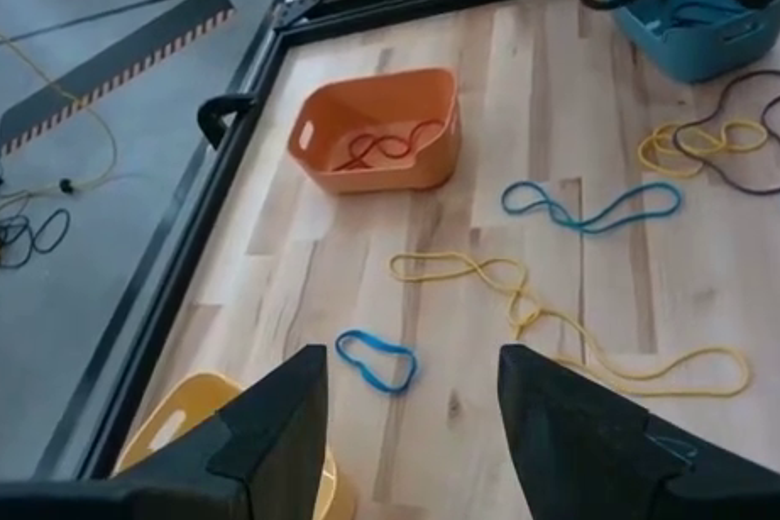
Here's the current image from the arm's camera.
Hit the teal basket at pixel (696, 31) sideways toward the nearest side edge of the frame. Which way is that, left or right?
right

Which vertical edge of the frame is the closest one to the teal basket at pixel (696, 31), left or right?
right

